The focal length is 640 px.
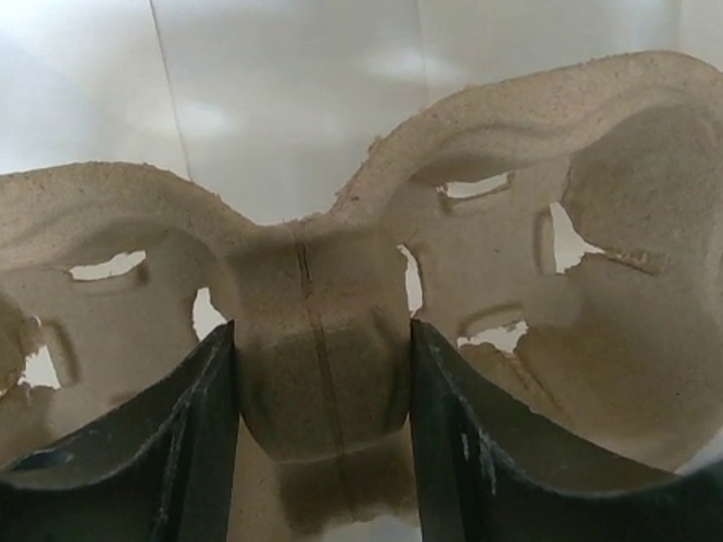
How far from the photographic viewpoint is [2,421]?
0.154 m

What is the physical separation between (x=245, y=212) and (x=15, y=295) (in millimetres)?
111

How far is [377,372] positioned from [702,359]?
0.075 metres

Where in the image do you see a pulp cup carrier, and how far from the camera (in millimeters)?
(309, 279), 121 millimeters

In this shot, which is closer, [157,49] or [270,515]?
[270,515]

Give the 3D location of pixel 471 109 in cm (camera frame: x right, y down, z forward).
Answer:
(2.1, -3.1, 12.0)

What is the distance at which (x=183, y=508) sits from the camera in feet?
0.244

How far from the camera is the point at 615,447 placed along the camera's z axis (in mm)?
148

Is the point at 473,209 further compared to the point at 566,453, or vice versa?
the point at 473,209

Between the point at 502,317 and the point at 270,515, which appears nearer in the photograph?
the point at 270,515

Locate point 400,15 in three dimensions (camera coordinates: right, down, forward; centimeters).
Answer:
(1.5, -9.7, 23.6)

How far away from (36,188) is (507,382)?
0.114 meters

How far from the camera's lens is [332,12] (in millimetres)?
236

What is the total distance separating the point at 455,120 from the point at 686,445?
91mm

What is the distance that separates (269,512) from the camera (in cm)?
14.3

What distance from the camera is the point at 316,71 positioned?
241mm

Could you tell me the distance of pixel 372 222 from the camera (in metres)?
0.121

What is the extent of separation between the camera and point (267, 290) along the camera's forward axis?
0.121 metres
